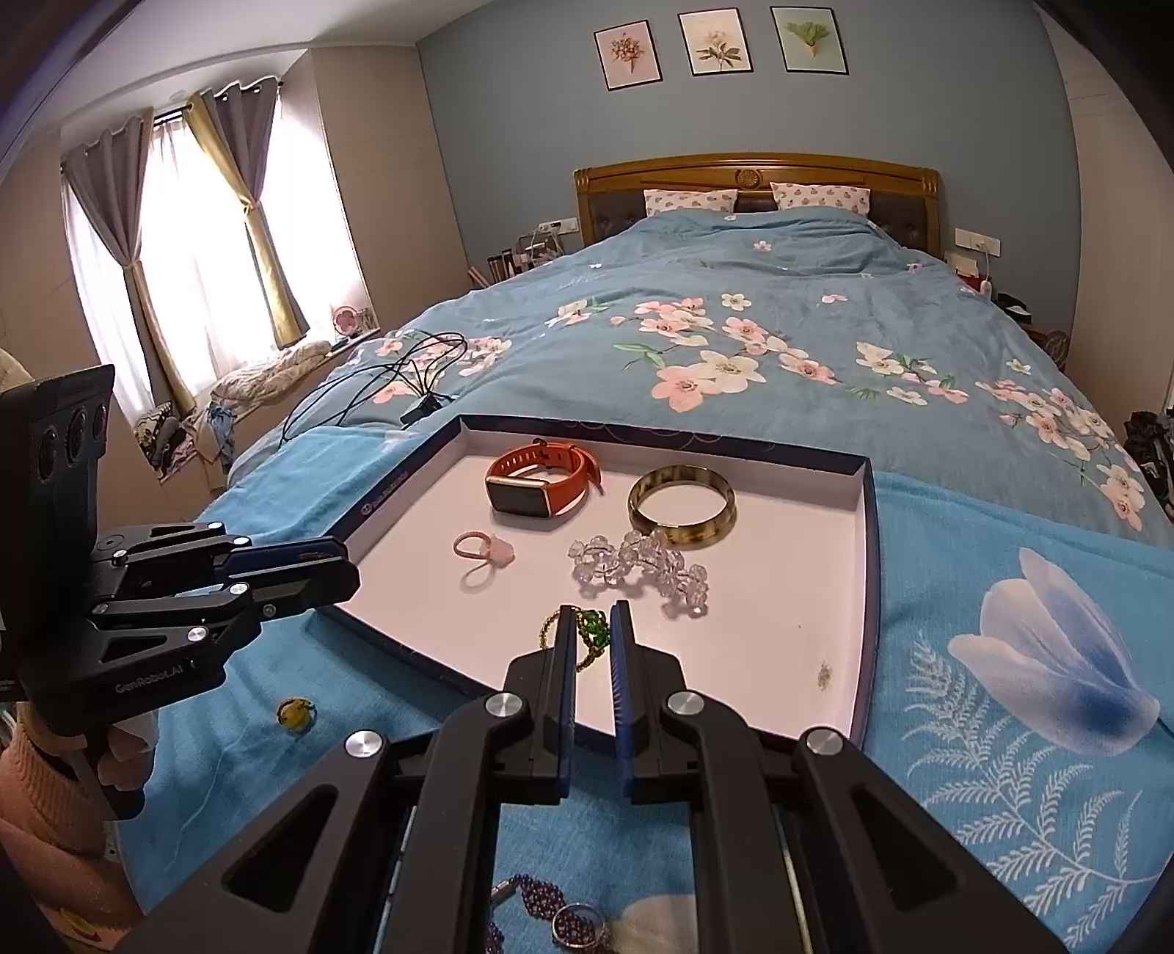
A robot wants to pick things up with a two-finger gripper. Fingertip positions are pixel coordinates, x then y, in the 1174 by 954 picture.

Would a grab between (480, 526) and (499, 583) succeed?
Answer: Yes

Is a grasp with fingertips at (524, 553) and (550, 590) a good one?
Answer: No

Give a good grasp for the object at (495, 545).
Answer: [[448, 580], [519, 528]]

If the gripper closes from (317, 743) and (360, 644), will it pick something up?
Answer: No

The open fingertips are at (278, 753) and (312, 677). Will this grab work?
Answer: Yes

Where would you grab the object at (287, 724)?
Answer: [[283, 751], [310, 682]]

